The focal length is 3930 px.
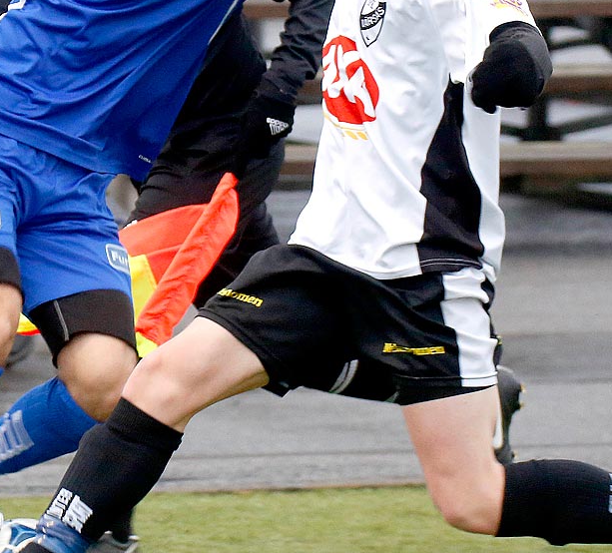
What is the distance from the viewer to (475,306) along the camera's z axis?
7.31 metres

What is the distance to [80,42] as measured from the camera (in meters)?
8.21

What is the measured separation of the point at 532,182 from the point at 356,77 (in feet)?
45.5

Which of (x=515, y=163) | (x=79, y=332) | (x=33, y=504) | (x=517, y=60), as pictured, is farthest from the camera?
(x=515, y=163)

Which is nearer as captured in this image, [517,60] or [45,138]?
[517,60]

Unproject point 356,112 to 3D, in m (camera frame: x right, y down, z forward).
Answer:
(0.09, -0.30, 7.29)

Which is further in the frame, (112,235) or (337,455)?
(337,455)

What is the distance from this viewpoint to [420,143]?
7159 mm

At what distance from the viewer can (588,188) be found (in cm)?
2095

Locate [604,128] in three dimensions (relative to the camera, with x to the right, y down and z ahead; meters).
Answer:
(1.82, -0.90, 24.02)

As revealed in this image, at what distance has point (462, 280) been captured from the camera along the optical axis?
7243mm

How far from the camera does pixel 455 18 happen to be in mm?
6963

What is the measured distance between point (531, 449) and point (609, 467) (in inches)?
18.8

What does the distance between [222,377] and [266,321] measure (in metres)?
0.14

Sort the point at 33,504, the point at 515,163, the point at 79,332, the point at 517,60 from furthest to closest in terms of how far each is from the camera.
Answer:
the point at 515,163 > the point at 33,504 > the point at 79,332 > the point at 517,60

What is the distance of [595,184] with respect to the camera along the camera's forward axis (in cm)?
2159

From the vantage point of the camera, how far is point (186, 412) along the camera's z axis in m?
7.28

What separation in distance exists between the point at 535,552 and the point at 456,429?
2217 mm

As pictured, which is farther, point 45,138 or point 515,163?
point 515,163

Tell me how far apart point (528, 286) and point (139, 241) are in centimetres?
680

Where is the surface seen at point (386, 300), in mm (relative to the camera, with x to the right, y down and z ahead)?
(149, 45, 7239)

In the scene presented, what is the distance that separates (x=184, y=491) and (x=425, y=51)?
3.44 m

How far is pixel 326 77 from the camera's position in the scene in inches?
295
